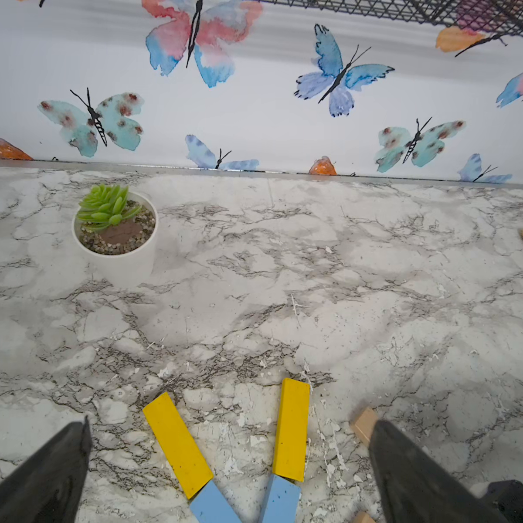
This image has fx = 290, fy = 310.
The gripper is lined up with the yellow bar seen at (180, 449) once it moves 0.04 metres to the left and 0.20 metres down.
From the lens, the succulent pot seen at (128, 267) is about 0.34 metres away.
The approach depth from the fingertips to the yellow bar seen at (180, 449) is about 0.12 metres.
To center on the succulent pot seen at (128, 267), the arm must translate left.
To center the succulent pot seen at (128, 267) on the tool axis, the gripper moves 0.11 metres to the left and 0.07 metres down.
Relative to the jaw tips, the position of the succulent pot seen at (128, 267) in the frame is higher.
